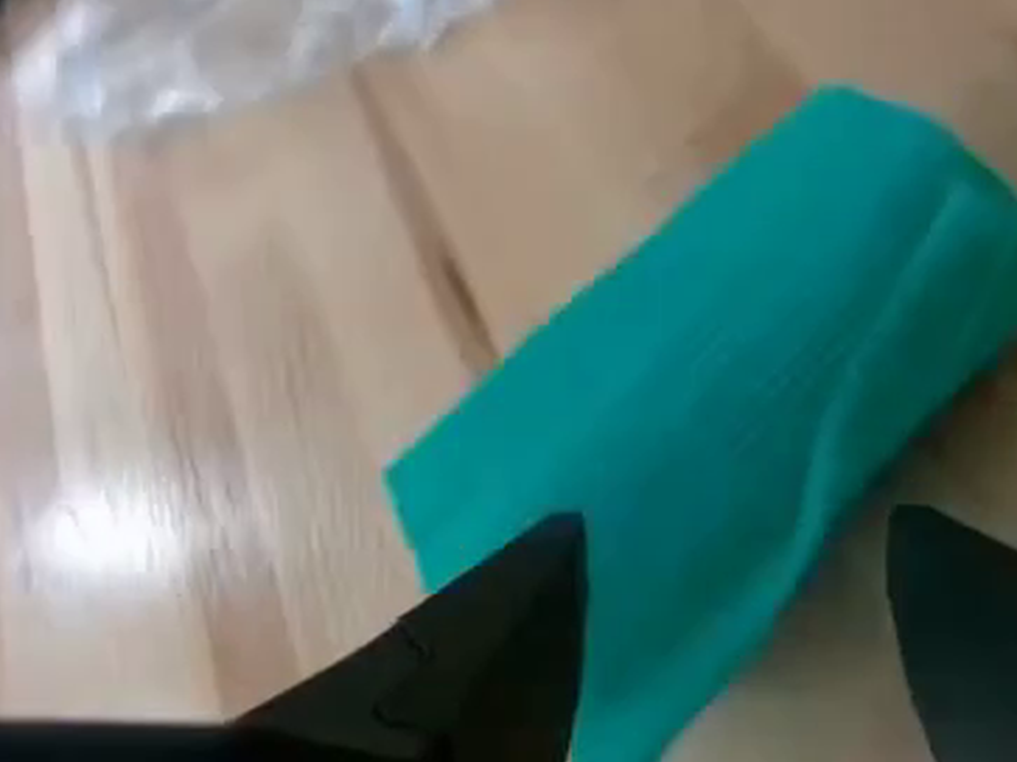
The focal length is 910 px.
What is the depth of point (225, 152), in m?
0.30
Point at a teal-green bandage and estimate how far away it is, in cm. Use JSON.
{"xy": [699, 413], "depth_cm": 13.9}
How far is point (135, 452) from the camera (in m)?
0.29
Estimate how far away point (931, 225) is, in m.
0.13
